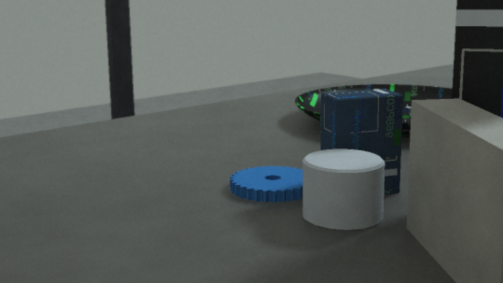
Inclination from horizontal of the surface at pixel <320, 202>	90°
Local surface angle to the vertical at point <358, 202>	0°
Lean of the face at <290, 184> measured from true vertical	89°
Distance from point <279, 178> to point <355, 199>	8.4 cm
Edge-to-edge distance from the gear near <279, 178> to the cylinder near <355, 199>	1.4 cm
